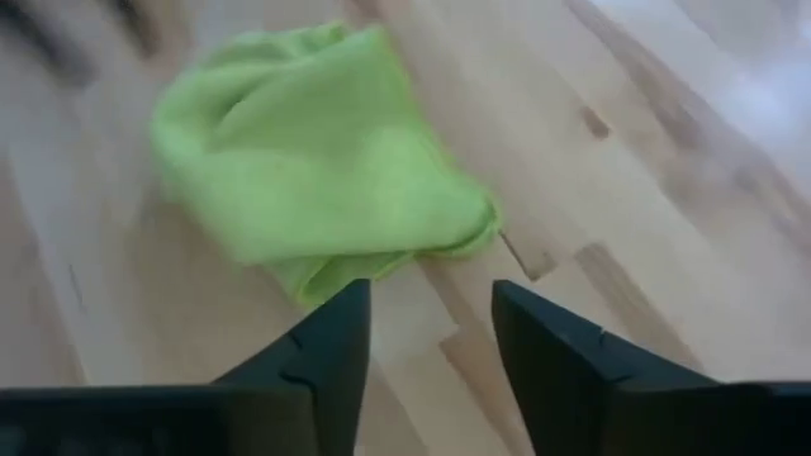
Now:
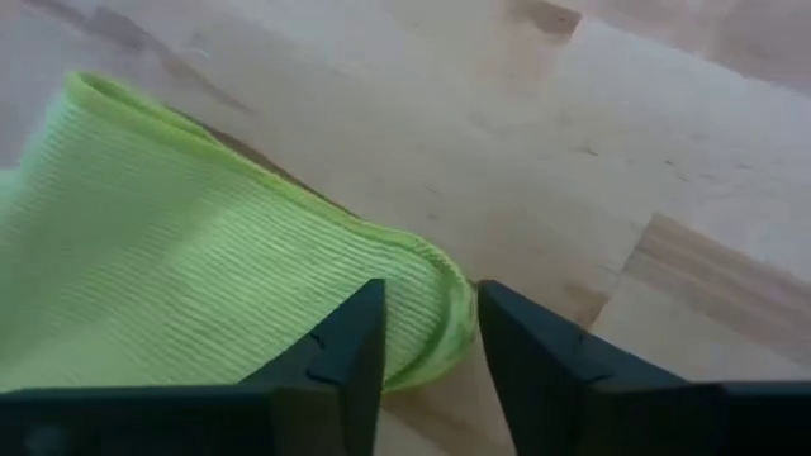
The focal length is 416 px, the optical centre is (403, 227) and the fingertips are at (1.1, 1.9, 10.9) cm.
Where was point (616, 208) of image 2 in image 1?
[584, 227]
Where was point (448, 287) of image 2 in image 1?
[492, 216]
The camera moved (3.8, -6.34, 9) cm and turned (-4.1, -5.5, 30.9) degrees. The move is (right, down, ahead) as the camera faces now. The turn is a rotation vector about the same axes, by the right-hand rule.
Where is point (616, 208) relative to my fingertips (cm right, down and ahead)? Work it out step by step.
In image 1: (584, 227)
Lens distortion: small
Corrected for the turn = (584, 227) rotated by (4.1, 5.5, -30.9) degrees = (598, 89)
Shift in y = 89 - 208 = -119 px
Pixels from centre = 89 - 227 = -138 px
Depth = (focal length * move down - pixels from centre * move ahead) / shift = (416 * (-6.34) - (-138) * 9) / (-119) = (-2637.44 - (-1242)) / (-119) = -1395.44 / (-119) = 11.7 cm
Right of the camera = (x - centre x) * depth / focal length = (616 - 403) * 11.7 / 416 = 6.0 cm
Down from the camera = (y - centre y) * depth / focal length = (208 - 227) * 11.7 / 416 = -0.5 cm
From the fingertips = (right, down, depth) - fingertips = (6.0, -0.5, 11.7) - (1.1, 1.9, 10.9) = (4.9, -2.4, 0.8) cm
Between the fingers? no
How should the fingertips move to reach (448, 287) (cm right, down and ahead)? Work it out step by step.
In image 1: (492, 216)
Lens distortion: small
Corrected for the turn = (492, 216) rotated by (4.1, 5.5, -30.9) degrees = (507, 130)
Shift in y = 130 - 287 = -157 px
Pixels from centre = 130 - 227 = -97 px
Depth = (focal length * move down - pixels from centre * move ahead) / shift = (416 * (-6.34) - (-97) * 9) / (-157) = (-2637.44 - (-873)) / (-157) = -1764.44 / (-157) = 11.2 cm
Right of the camera = (x - centre x) * depth / focal length = (448 - 403) * 11.2 / 416 = 1.2 cm
Down from the camera = (y - centre y) * depth / focal length = (287 - 227) * 11.2 / 416 = 1.6 cm
From the fingertips = (right, down, depth) - fingertips = (1.2, 1.6, 11.2) - (1.1, 1.9, 10.9) = (0.1, -0.3, 0.3) cm
Between the fingers? yes
